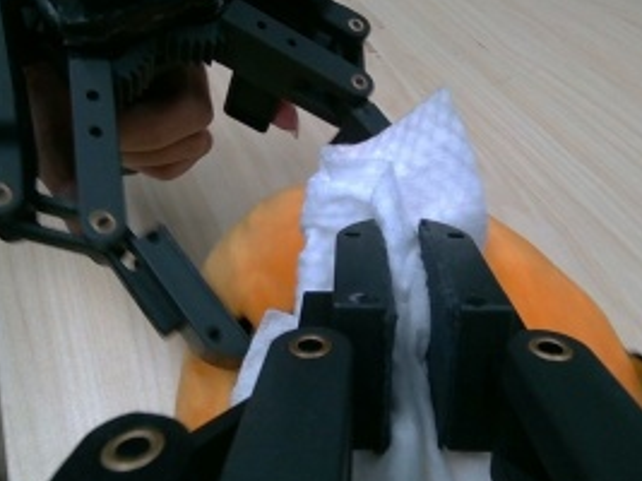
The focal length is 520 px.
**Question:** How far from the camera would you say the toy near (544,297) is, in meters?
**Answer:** The toy near (544,297) sits about 0.115 meters away.

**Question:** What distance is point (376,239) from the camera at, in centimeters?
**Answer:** Approximately 9.2 centimeters.

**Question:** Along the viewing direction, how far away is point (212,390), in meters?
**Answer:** Roughly 0.112 meters.

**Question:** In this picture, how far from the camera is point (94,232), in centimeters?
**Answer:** It's about 12.3 centimeters away.

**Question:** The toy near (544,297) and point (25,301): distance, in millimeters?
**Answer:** My estimate is 218 millimeters.

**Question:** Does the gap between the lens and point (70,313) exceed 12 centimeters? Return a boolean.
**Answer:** True

